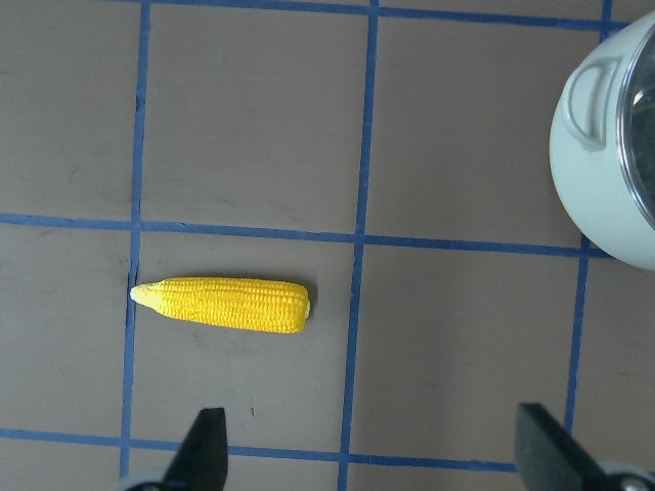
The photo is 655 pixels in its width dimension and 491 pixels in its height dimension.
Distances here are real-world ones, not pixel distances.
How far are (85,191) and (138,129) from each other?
8.8cm

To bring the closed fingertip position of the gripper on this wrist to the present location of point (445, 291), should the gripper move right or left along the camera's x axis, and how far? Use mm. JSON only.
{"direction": "right", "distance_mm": 110}

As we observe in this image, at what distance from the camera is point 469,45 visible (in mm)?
494

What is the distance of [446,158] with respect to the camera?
49.9cm

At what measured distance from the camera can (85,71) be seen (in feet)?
1.637

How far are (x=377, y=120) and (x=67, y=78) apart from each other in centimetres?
33.1

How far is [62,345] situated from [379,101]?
1.407 ft

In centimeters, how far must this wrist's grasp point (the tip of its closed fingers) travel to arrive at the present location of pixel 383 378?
36.3

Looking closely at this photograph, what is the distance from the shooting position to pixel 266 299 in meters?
0.463

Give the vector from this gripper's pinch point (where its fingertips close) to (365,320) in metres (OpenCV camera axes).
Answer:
(0.025, 0.023, 0.348)

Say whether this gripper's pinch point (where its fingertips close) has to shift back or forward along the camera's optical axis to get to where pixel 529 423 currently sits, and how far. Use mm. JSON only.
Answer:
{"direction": "back", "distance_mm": 26}

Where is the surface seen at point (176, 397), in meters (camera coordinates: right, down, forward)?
(-0.169, 0.166, 0.514)

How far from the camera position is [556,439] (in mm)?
121

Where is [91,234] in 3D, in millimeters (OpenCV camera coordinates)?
(-257, -11, 507)

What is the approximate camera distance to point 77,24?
49.7 centimetres

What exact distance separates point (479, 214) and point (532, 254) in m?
0.071

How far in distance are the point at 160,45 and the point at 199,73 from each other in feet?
0.164

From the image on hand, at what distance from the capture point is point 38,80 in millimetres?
500

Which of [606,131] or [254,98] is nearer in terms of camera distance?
[606,131]

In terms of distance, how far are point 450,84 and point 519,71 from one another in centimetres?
7.3

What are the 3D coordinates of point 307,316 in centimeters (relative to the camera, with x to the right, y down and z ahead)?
(-2.5, 7.3, 47.8)

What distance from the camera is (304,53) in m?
0.496

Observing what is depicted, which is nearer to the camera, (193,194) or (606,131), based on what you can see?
(606,131)

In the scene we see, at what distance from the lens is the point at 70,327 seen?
0.511 meters

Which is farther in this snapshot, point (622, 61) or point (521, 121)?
point (521, 121)
